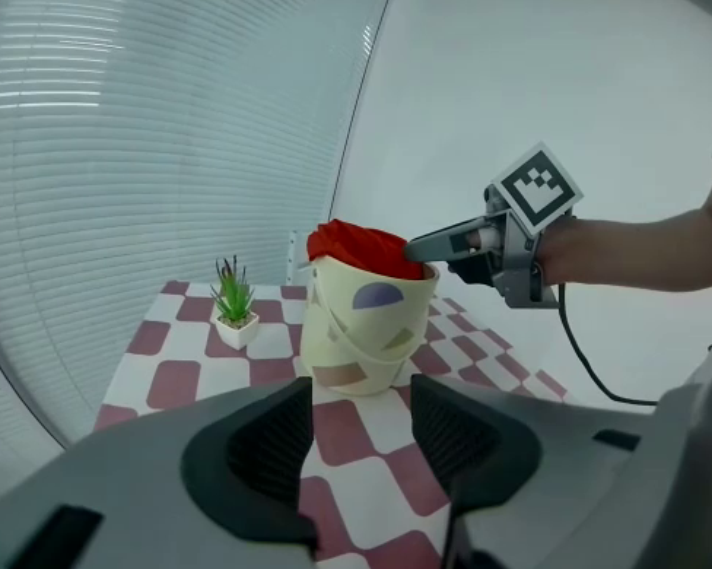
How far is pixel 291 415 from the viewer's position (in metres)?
0.08

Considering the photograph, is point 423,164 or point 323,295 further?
point 423,164

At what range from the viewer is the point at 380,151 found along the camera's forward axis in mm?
899

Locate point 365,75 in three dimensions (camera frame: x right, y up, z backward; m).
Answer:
(0.028, 0.775, -0.621)

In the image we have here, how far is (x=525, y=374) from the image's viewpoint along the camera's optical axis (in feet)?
1.34

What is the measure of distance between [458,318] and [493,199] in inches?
18.27

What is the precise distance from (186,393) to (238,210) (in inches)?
19.81

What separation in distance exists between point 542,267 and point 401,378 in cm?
26.7

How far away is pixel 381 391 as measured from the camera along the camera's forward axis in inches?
12.50

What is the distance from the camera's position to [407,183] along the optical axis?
931mm

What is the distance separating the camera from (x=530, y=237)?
0.553 ft

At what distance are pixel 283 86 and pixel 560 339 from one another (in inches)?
49.04

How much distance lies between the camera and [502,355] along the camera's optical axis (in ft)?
1.53

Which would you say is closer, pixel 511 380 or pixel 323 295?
pixel 323 295

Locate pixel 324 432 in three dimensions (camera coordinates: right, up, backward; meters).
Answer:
(-0.039, -0.181, -0.241)

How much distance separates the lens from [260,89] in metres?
0.44

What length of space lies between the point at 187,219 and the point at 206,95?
30.3cm

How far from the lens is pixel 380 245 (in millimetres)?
368

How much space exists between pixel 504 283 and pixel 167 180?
25.98 inches

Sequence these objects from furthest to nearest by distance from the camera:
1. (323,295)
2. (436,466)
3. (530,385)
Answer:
1. (530,385)
2. (323,295)
3. (436,466)

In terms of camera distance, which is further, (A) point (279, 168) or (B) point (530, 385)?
(A) point (279, 168)

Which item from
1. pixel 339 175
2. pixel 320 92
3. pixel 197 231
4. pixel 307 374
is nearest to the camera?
pixel 307 374

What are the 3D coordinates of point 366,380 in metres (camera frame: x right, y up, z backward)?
(0.014, -0.131, -0.289)
